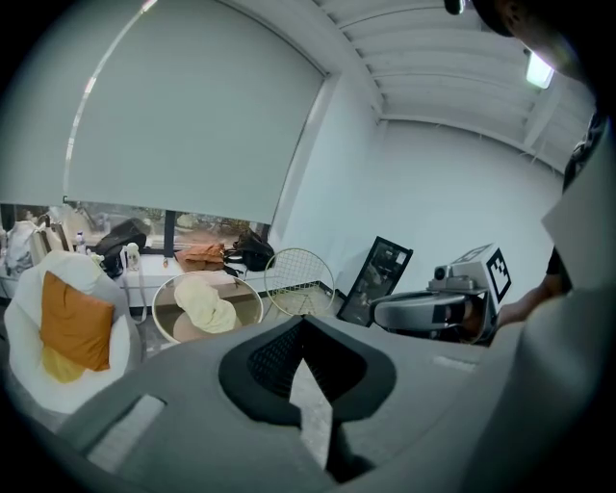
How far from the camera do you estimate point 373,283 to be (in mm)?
1392

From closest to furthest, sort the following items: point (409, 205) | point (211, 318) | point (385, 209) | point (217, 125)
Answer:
1. point (211, 318)
2. point (217, 125)
3. point (409, 205)
4. point (385, 209)

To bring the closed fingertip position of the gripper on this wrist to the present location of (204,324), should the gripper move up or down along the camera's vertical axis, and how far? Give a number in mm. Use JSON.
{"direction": "down", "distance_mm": 300}

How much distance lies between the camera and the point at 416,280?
1.48 metres

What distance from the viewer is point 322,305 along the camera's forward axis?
1.77m

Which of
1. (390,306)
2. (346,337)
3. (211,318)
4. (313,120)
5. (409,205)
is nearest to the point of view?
(346,337)

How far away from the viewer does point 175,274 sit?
810 millimetres

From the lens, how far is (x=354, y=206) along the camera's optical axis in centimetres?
200.4

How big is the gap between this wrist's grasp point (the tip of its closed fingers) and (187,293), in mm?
815

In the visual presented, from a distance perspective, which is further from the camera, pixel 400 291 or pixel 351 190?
pixel 351 190

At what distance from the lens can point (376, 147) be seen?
178.3 cm

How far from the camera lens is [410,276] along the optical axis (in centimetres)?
152.8

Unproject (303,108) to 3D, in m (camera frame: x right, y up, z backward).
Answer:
(-0.022, 1.348, -1.144)

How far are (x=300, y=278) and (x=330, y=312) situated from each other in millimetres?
570

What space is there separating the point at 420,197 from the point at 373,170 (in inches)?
28.88

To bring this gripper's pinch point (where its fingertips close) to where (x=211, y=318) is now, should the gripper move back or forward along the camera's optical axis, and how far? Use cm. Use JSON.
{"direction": "forward", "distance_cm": 44.5}

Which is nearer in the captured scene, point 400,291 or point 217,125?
point 217,125

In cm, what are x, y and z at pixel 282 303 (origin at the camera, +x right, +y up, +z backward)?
(-26.6, -69.1, -157.2)

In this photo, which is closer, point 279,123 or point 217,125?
point 217,125

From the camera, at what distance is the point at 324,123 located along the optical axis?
115.3cm

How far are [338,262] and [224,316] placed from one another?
5.868 ft

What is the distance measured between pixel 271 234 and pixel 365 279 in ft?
3.59

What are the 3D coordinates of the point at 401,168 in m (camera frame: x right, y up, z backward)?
(1.269, 0.996, -1.597)

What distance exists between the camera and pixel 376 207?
1.81 meters

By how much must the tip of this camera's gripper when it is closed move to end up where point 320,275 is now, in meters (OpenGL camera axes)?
(0.203, -0.435, -2.019)

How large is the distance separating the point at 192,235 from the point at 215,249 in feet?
1.39

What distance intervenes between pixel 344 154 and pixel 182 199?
64.84 inches
